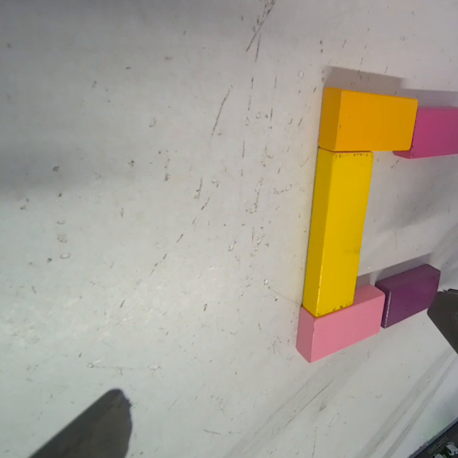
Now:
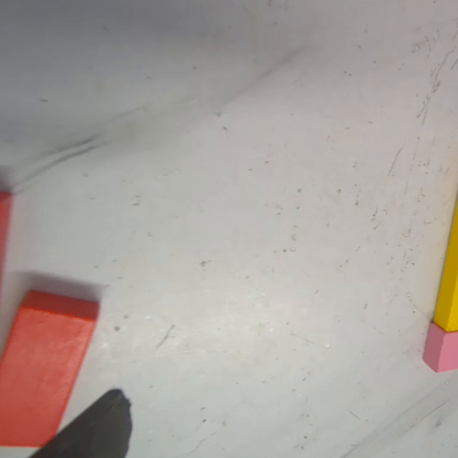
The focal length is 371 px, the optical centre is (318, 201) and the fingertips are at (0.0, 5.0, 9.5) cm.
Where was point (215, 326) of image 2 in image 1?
out of view
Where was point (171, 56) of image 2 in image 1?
out of view
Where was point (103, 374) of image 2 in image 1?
out of view
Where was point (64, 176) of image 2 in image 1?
out of view
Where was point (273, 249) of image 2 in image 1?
[26, 261]
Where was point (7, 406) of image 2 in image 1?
out of view
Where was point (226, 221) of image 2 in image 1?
out of view
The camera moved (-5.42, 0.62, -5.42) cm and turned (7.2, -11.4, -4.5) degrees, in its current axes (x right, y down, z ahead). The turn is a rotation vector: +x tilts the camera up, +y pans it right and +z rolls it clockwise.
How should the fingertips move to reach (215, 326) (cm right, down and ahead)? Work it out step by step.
Match in image 1: out of view, so can't triangulate
Depth ~ 19.8 cm
Right of the camera ~ -5.5 cm
Down from the camera ~ 6.3 cm
From the fingertips = (right, down, depth) - fingertips = (-5.5, 6.3, 19.8) - (0.0, 5.0, 9.5) = (-5.5, 1.3, 10.3) cm
Would the fingertips close on that exact spot? no
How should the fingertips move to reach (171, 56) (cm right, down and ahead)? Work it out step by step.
Match in image 1: out of view, so can't triangulate
Depth ~ 16.3 cm
Right of the camera ~ -6.5 cm
Down from the camera ~ -6.0 cm
From the fingertips = (right, down, depth) - fingertips = (-6.5, -6.0, 16.3) - (0.0, 5.0, 9.5) = (-6.5, -11.0, 6.8) cm
Would the fingertips close on that exact spot? no
